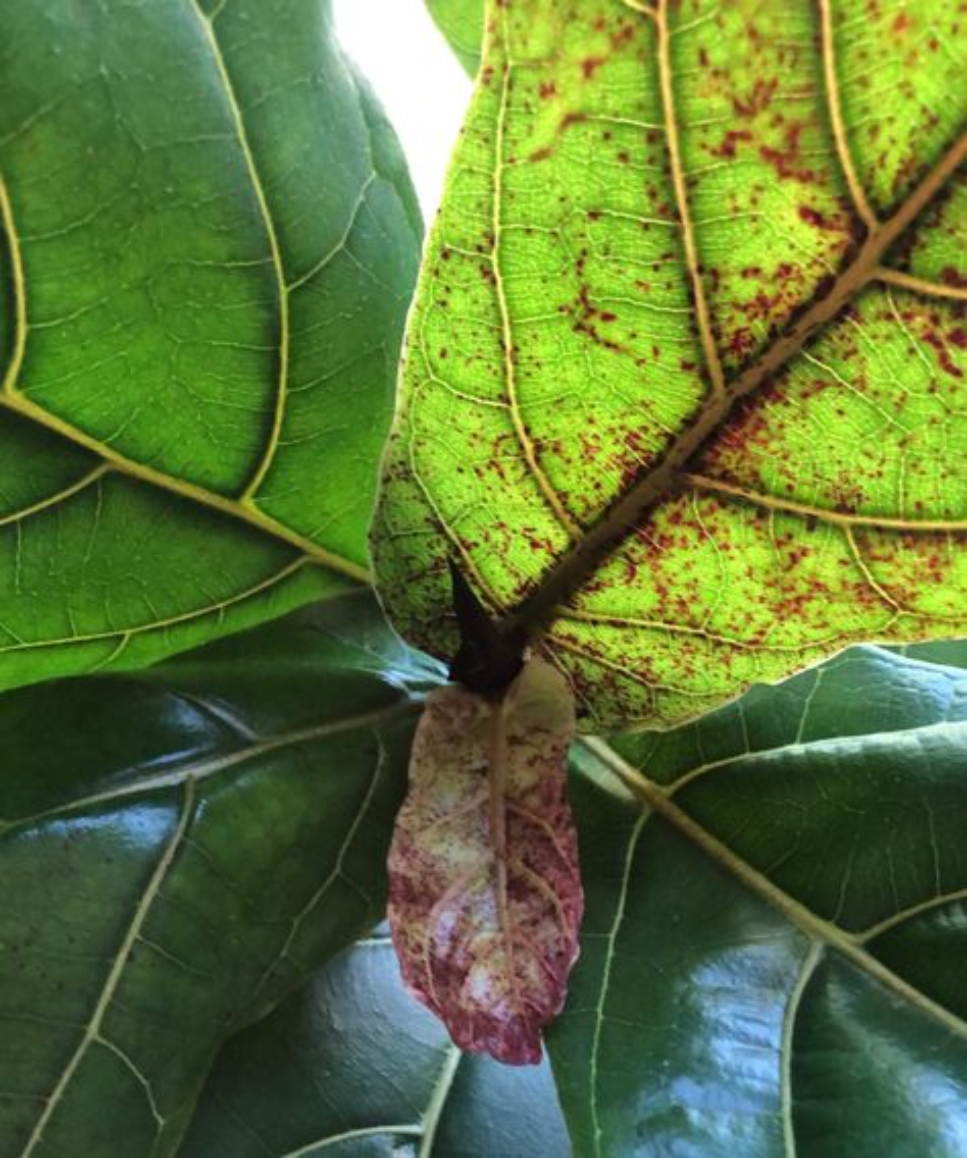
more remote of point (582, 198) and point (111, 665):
Point (111, 665).
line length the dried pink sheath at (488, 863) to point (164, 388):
117 mm.
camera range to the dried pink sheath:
411 mm.
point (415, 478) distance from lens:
406 mm.
